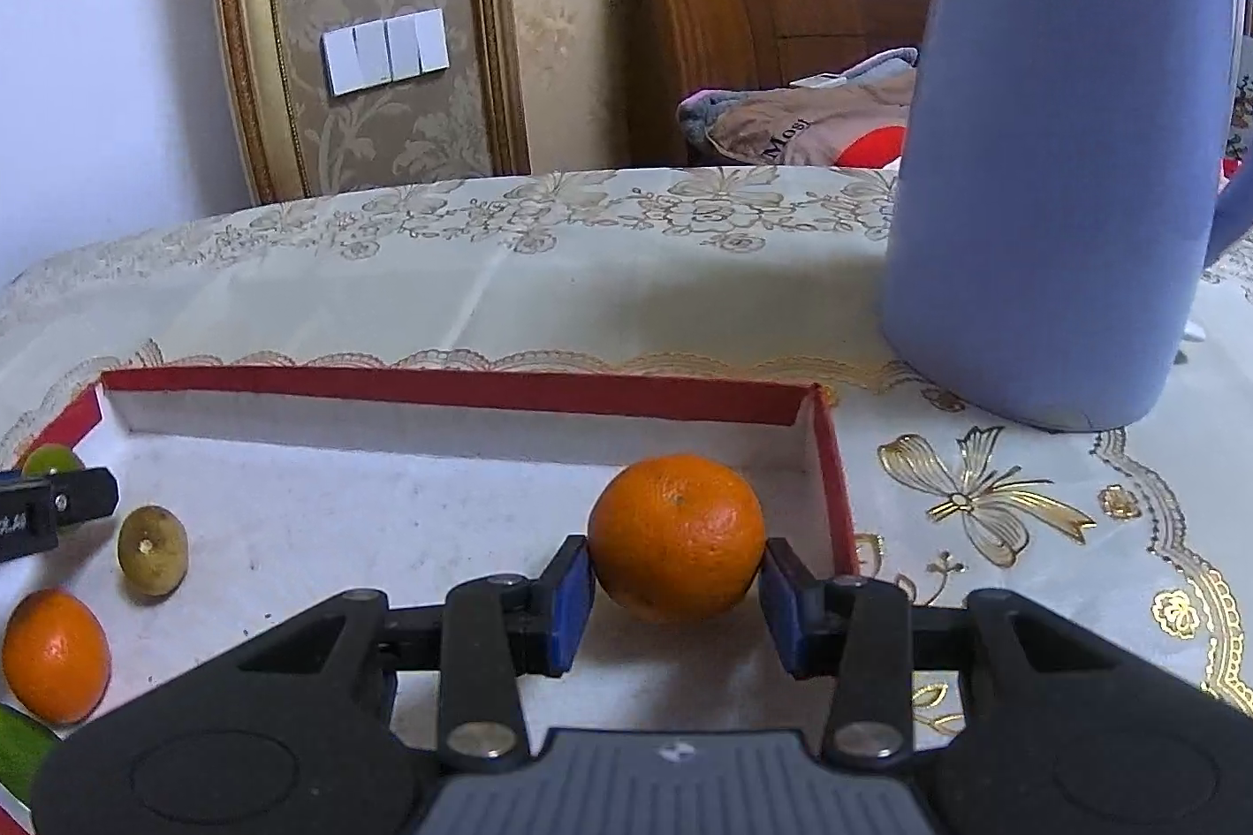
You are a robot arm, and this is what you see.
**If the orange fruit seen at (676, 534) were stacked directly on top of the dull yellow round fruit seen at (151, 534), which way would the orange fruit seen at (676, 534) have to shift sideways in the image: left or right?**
Left.

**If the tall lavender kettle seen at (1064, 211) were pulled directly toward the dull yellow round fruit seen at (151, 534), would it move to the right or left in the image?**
Left.

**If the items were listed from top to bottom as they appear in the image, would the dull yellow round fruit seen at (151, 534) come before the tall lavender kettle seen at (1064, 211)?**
No.

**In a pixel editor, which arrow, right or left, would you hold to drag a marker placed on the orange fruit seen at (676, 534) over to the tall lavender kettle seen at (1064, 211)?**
Right.

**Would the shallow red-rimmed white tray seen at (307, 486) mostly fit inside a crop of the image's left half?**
Yes.

